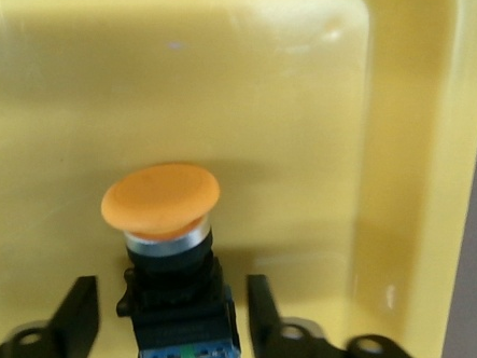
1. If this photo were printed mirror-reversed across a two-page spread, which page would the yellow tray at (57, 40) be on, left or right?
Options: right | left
right
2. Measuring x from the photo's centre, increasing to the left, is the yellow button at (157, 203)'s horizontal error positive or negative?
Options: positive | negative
positive
